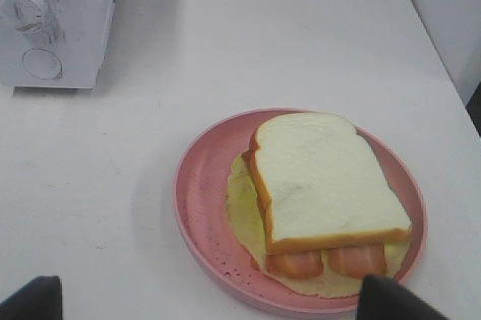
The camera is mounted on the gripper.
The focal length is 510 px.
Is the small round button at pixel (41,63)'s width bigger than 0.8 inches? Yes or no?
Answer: Yes.
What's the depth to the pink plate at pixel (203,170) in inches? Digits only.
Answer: 17.9
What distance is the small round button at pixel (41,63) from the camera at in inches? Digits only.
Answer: 19.2
